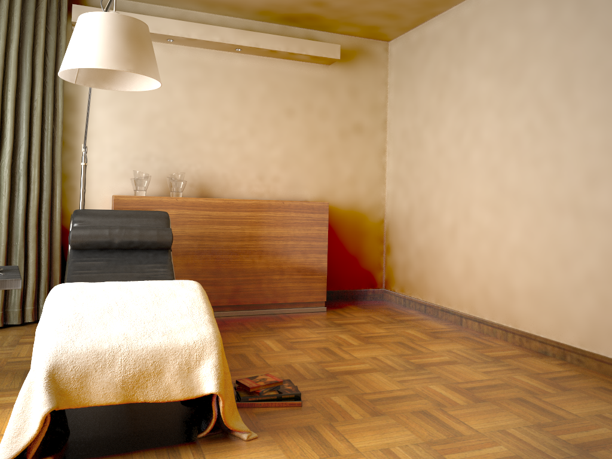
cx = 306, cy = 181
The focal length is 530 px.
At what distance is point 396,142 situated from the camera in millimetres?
4923

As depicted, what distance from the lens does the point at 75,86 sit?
4.09m

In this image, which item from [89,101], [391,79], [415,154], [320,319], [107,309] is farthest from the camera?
[391,79]

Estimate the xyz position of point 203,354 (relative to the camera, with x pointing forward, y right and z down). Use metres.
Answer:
(1.87, -0.36, 0.61)

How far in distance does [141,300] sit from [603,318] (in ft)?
7.87

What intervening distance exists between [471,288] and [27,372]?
113 inches

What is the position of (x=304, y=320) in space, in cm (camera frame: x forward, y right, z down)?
(398, -1, 104)

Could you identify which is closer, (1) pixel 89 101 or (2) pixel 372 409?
(2) pixel 372 409

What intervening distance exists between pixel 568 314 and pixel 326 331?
1.51 m

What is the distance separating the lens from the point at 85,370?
172 cm

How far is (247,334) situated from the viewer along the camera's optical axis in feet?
11.4

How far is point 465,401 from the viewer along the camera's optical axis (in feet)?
7.77

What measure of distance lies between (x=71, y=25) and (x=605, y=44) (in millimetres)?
3699

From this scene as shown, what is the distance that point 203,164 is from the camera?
443 centimetres

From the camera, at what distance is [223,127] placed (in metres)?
4.51

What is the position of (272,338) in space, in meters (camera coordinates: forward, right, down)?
(3.40, -0.22, 1.01)

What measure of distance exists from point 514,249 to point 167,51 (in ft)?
10.1

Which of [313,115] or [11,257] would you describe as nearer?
[11,257]

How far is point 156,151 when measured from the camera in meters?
4.30

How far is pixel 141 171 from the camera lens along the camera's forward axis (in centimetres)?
425

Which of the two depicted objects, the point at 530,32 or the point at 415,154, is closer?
the point at 530,32

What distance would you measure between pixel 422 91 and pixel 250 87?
1.50m

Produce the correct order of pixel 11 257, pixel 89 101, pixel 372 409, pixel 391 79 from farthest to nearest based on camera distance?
pixel 391 79, pixel 11 257, pixel 89 101, pixel 372 409
